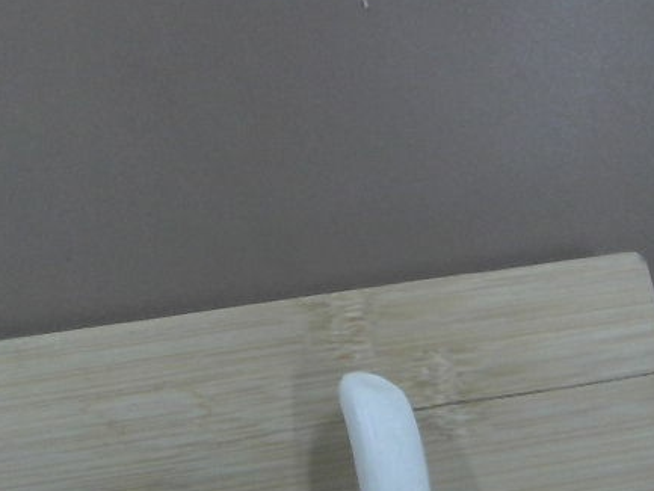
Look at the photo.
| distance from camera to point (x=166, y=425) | 180 mm |
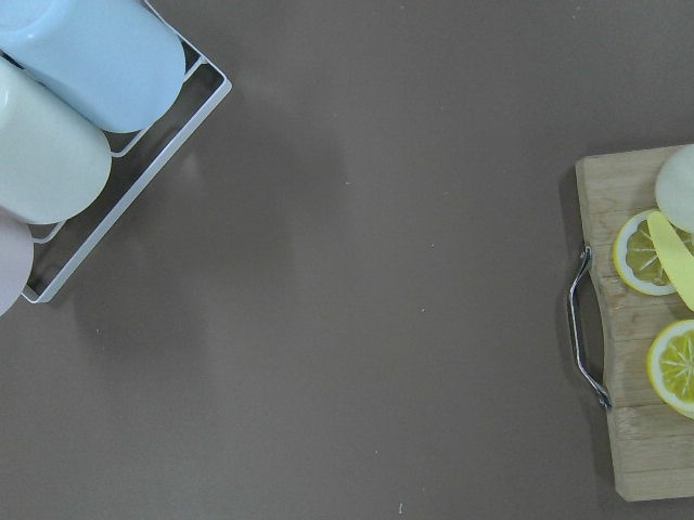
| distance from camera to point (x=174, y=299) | 388 mm |
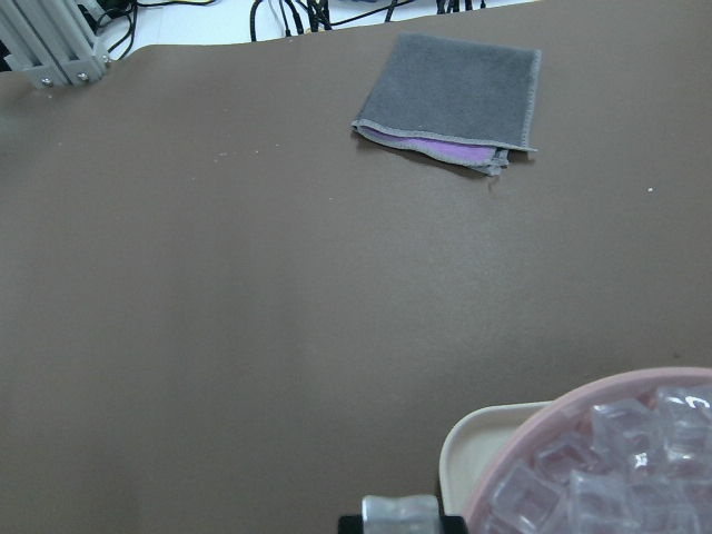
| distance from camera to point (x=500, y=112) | 398 mm |
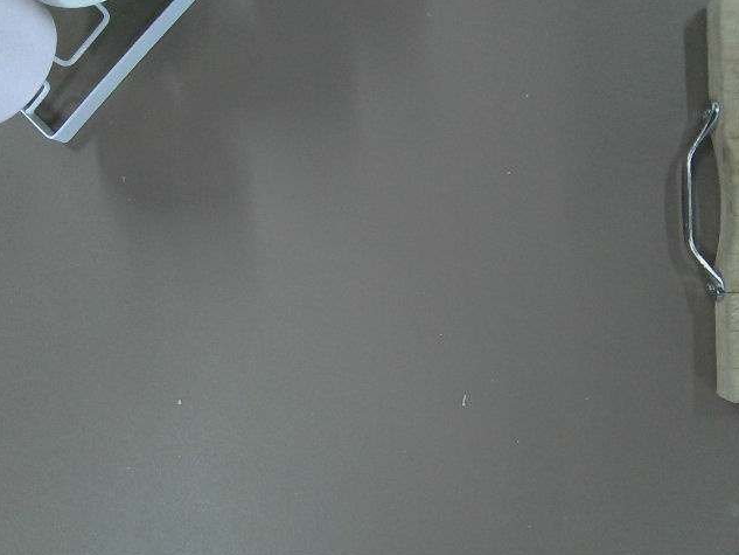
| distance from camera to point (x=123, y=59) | 347 mm |
